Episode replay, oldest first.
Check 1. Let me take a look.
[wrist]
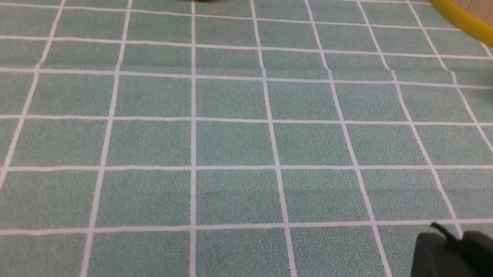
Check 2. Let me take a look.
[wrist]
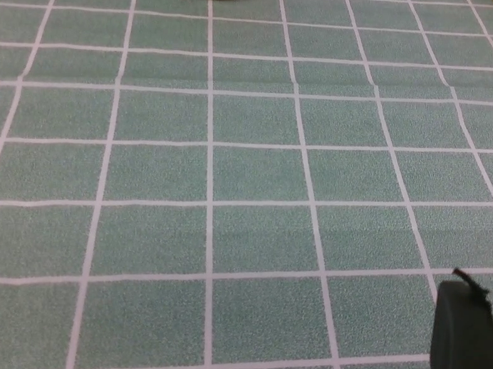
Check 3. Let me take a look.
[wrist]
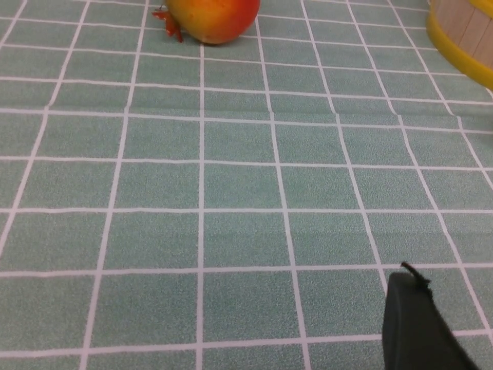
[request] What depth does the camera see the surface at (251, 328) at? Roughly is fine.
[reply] Around 21 cm.
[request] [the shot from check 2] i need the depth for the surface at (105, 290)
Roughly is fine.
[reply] I'd say 23 cm.
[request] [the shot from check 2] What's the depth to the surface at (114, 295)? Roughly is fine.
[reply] Approximately 23 cm.
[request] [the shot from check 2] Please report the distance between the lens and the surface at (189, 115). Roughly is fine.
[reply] It's about 30 cm away.
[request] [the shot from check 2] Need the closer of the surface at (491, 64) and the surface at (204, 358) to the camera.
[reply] Closer: the surface at (204, 358)
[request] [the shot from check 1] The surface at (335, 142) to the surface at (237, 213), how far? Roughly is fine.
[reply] It comes to 8 cm.
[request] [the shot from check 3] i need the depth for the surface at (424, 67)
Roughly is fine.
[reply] Its depth is about 39 cm.
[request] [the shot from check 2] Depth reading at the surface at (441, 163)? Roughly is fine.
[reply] I'd say 29 cm.
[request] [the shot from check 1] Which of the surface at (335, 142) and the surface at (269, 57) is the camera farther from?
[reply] the surface at (269, 57)
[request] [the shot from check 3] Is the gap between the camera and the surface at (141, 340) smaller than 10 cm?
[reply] no
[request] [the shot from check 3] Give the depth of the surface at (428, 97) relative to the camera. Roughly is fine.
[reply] It's about 36 cm away.
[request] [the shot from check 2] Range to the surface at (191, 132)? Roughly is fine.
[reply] 29 cm.
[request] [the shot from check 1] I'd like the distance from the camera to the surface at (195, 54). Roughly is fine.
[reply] Depth: 33 cm.
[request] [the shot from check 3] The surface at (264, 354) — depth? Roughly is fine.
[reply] Approximately 21 cm.
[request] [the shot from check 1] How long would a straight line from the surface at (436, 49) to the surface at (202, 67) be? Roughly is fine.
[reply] roughly 19 cm
